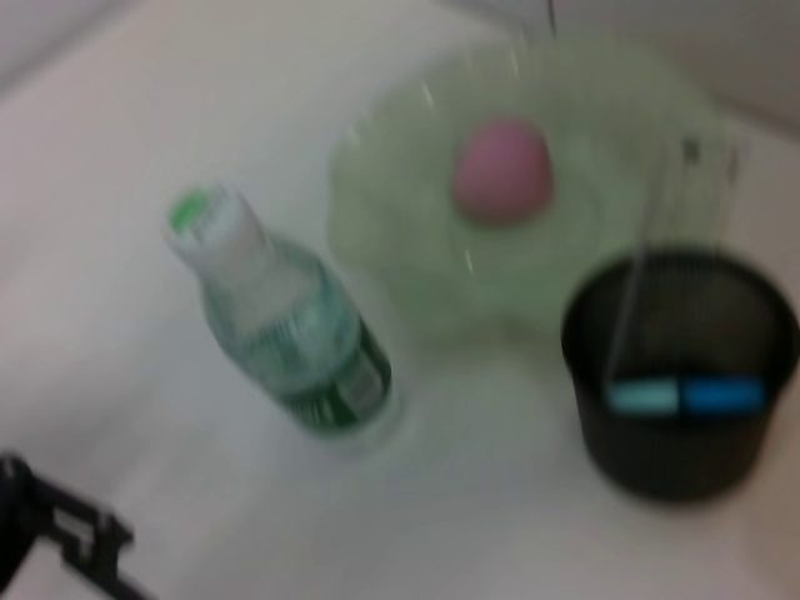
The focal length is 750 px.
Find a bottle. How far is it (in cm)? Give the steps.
Position in the image: (281, 318)
Edges: (233, 362), (329, 272)
Span in pixels = √((329 - 233)² + (362 - 272)²) = 132 px
Real span ≈ 5.8 cm
Distance = focal length · real span / span in pixels = 750 · 5.8 / 132 = 33.0 cm
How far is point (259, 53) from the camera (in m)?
0.65
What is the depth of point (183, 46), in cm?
68.5
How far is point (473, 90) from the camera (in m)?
0.49
